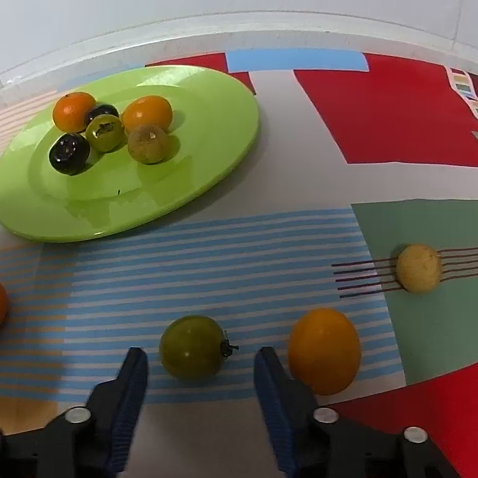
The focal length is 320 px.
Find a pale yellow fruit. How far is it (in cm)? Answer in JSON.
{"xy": [418, 268], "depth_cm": 12.5}
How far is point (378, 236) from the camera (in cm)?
15.9
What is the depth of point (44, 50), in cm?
26.2
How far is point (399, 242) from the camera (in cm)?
15.5
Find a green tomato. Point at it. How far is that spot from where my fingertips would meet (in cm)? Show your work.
Where the fingertips would meet: pixel (203, 357), depth ≈ 12.9 cm
Green tomato: pixel (191, 347), depth ≈ 11.9 cm
Forward = object depth - fingertip depth = 11.9 - 12.9 = -1.0 cm
Right of the fingertips ≈ -0.5 cm
Down from the fingertips ≈ -0.7 cm
Straight-line distance = √(forward² + right² + down²) = √((-1.0)² + (-0.5)² + (-0.7)²) = 1.3 cm
